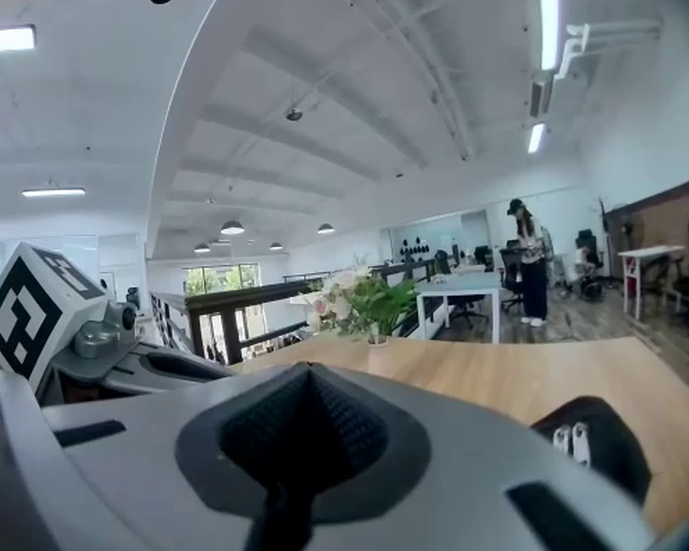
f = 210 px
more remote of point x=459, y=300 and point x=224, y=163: Point x=224, y=163.
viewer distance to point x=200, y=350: 0.71 m.
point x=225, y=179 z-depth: 3.98 m.
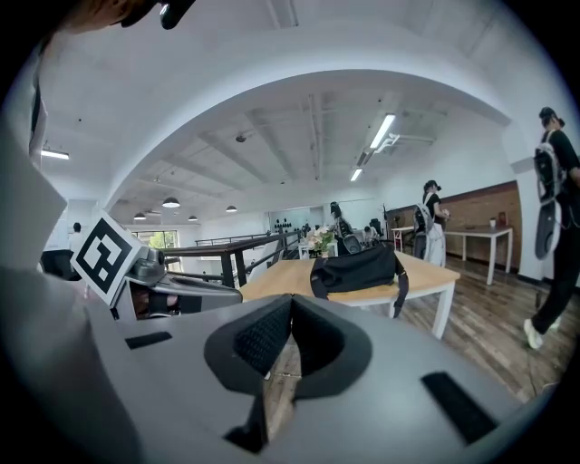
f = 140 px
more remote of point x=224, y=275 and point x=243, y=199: Point x=243, y=199.
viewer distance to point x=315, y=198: 5.45 m.
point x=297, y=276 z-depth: 0.88 m.
